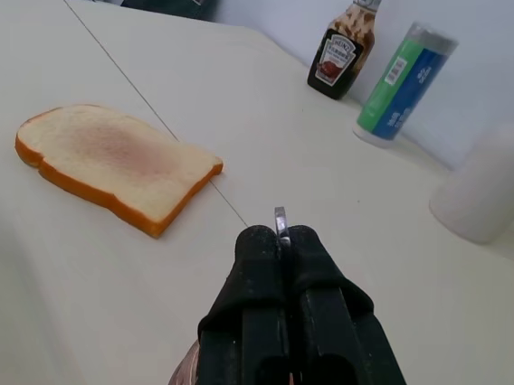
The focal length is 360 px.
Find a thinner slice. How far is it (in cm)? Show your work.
Pixel: (113, 164)
Edges: (35, 116), (190, 199)
Size in the image = √((190 − 35)² + (199 − 116)²) = 176 px
Real size ≈ 13.8 cm
Distance from the camera = focal length × real size ÷ size in the image = 360 × 13.8 ÷ 176 = 28.2 cm
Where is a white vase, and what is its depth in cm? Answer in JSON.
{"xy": [489, 183], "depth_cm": 34.7}
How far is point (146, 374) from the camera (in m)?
0.171
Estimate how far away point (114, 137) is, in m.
0.290
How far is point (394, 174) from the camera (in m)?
0.441
